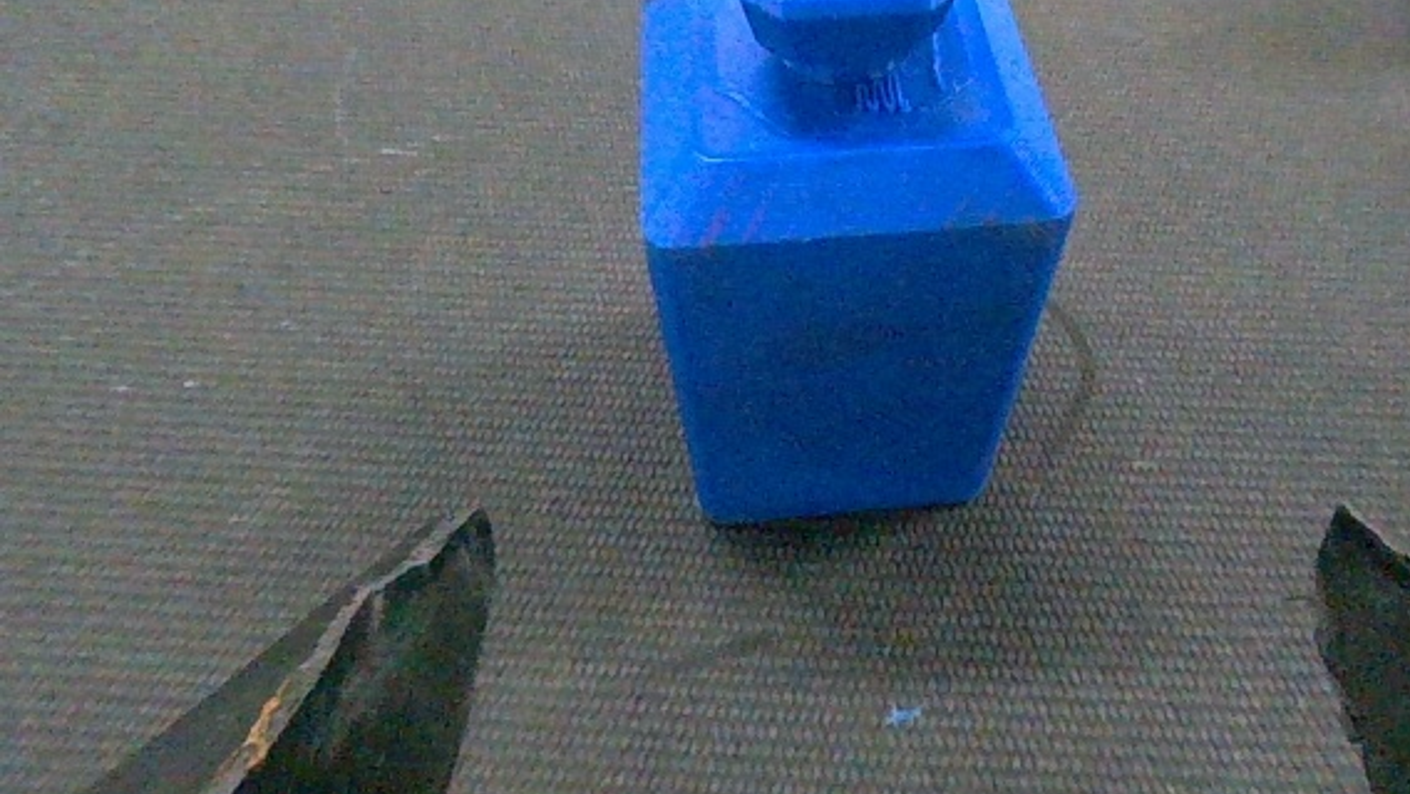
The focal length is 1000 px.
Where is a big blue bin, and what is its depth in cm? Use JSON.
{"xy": [857, 197], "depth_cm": 10.2}
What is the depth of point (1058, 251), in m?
0.110
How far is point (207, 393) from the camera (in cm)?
17.4
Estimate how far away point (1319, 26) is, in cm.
24.7
